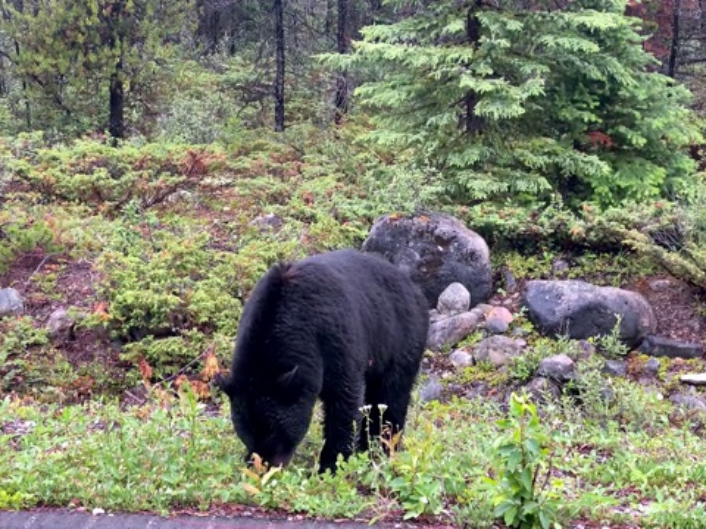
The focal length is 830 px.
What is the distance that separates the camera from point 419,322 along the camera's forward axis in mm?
6338

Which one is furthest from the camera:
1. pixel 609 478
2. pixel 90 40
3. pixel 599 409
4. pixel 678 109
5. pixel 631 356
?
pixel 90 40

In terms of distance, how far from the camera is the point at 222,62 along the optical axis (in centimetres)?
2533

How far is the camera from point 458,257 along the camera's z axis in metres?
11.7

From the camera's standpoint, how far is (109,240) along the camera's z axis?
12.5 m

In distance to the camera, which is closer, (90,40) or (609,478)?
(609,478)

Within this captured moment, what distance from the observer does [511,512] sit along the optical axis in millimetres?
3893

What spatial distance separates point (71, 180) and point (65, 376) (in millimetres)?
6522

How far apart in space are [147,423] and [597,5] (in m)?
11.1

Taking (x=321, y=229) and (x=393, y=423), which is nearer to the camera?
(x=393, y=423)

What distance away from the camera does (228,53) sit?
89.3ft

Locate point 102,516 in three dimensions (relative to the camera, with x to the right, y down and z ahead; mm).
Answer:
(-1279, 1286, 4241)

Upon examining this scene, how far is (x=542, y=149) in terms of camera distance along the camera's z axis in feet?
43.2

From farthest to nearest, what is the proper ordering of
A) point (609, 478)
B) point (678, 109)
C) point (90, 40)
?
point (90, 40)
point (678, 109)
point (609, 478)

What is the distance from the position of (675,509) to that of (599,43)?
1120 centimetres

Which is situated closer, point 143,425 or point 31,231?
point 143,425

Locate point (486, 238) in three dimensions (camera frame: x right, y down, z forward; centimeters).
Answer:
(203, -39, 1276)

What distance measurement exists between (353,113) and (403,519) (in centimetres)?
1842

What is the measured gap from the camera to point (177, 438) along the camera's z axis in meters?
5.40

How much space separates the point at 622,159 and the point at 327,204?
4.95 m

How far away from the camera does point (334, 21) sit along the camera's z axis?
27120 millimetres

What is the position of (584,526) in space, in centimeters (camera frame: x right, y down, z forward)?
(115, 131, 416)

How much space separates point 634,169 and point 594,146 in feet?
2.46
